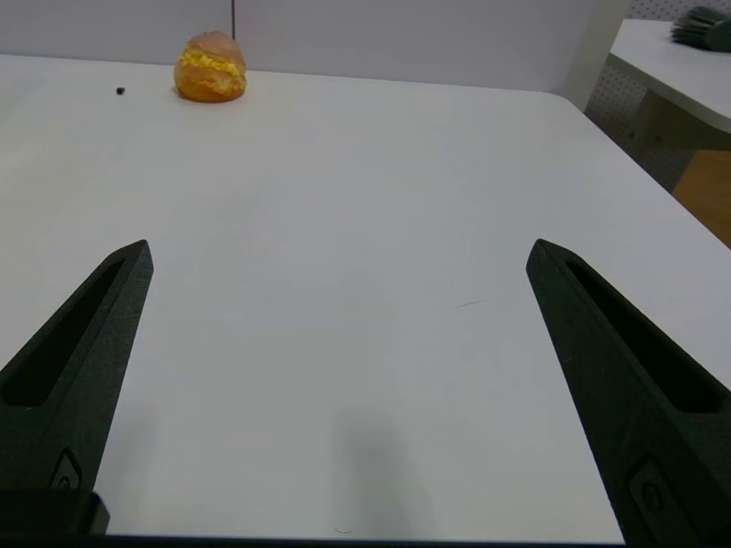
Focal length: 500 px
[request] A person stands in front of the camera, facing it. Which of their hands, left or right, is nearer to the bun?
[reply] right
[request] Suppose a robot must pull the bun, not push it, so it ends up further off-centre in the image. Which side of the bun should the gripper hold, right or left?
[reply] left
